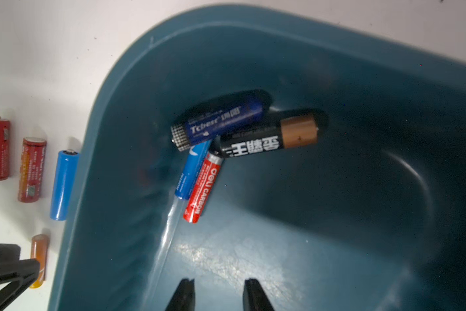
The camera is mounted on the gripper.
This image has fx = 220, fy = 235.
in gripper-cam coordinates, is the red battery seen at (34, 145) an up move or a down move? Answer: It's up.
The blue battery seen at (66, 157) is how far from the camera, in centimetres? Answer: Roughly 15.8 centimeters.
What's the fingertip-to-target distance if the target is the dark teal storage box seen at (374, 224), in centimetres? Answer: I estimate 8.8 centimeters.
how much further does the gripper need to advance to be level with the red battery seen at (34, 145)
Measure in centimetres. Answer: Something like 8.9 centimeters.
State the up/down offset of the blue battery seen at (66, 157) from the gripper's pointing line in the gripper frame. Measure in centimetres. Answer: Target offset 2.2 centimeters up.
